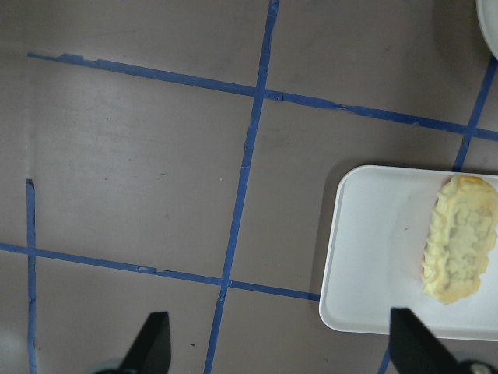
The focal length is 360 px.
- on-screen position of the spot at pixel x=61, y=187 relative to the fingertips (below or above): above
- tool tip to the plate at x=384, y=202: 30 cm
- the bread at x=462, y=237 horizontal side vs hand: right
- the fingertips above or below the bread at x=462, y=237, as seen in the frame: below
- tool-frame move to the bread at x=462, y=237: right 22 cm, down 2 cm, forward 23 cm
